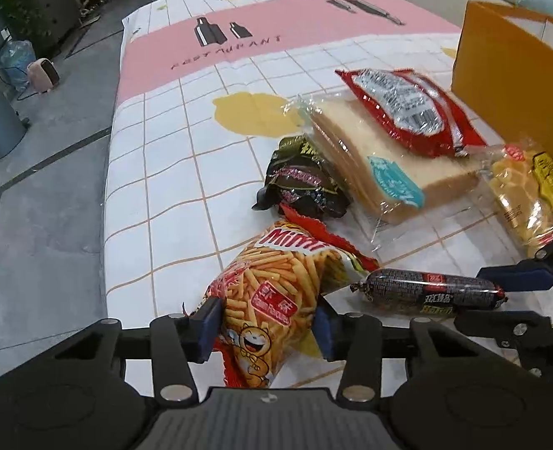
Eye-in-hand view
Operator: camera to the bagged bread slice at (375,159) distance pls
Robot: 7.6 inches
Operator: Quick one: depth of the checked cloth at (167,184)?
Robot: 9.7 inches
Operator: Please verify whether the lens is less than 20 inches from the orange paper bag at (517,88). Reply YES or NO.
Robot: YES
